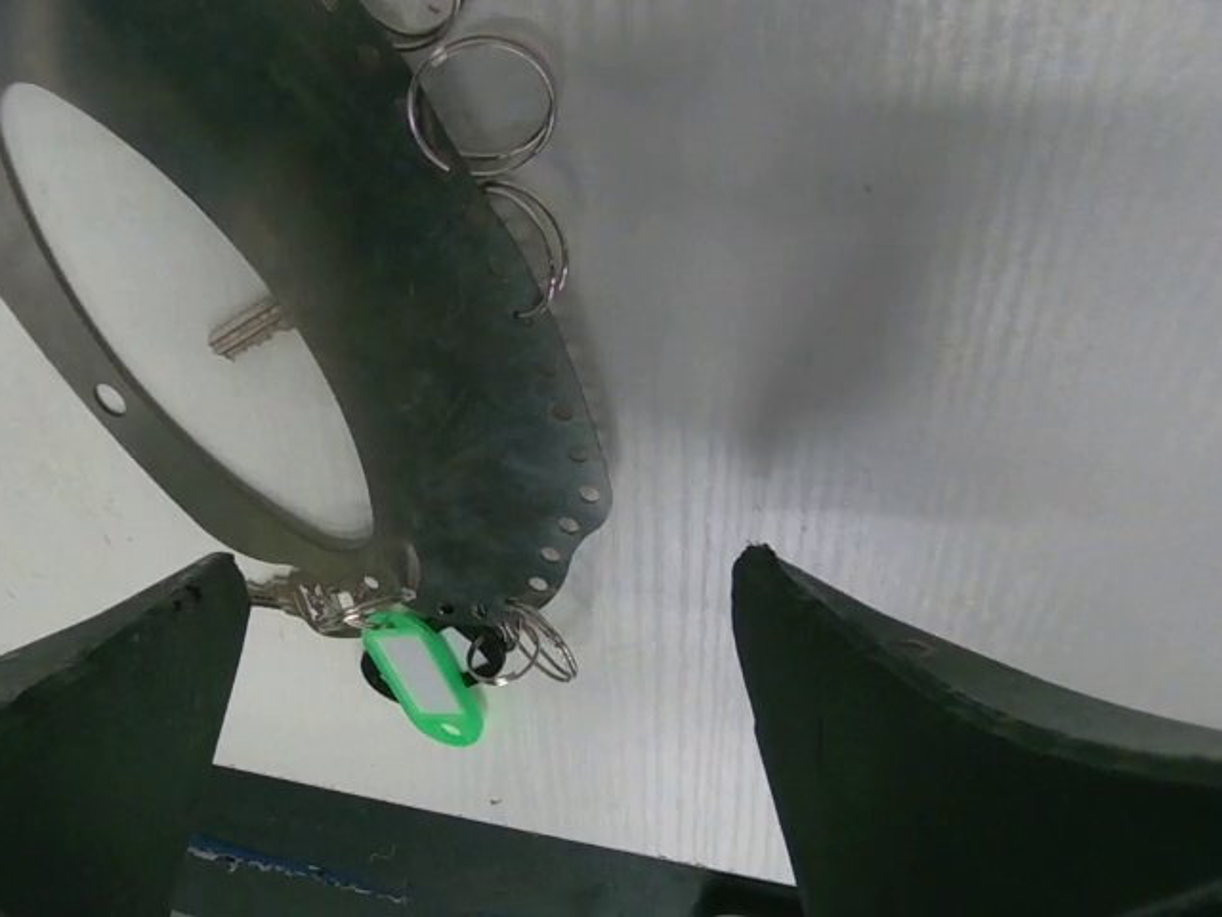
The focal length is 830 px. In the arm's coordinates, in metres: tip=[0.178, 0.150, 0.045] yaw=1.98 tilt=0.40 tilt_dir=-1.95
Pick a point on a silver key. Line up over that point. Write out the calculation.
Silver key: at (264, 319)
Spot straight below the gripper: (521, 489)
Error right in the picture ≈ -0.055 m
Error up in the picture ≈ 0.028 m
Picture right, in the arm's axes = (cos(yaw), sin(yaw)) = (cos(1.98), sin(1.98)) = (-0.398, 0.917)
Picture up, in the arm's axes = (-sin(yaw), cos(yaw)) = (-0.917, -0.398)
Move = error right * picture right + error up * picture up = -0.055 * (-0.398, 0.917) + 0.028 * (-0.917, -0.398) = (-0.004, -0.062) m
New position = tip + move = (0.178, 0.150) + (-0.004, -0.062) = (0.174, 0.088) m
Length of the move = sqrt((-0.004)^2 + (-0.062)^2) = 0.062 m
Already lined up (within 0.02 m)? 0.062 >= 0.02, so no
